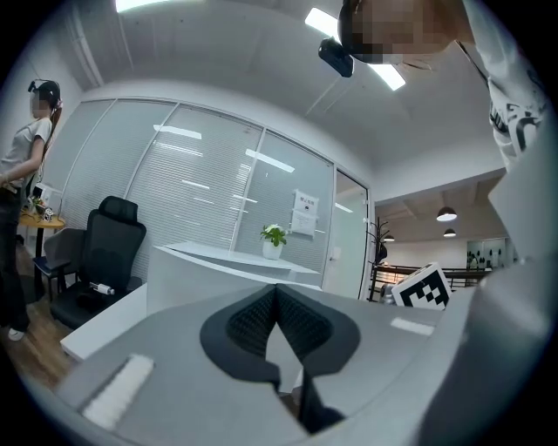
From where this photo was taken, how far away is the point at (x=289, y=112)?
159.6 centimetres.
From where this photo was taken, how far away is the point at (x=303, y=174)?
152.5 centimetres.
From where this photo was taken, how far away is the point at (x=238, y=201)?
118.5 centimetres.
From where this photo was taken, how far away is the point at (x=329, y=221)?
159.5 centimetres.
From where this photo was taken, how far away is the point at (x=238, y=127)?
126.8 centimetres.
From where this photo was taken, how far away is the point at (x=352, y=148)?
208.1 centimetres.
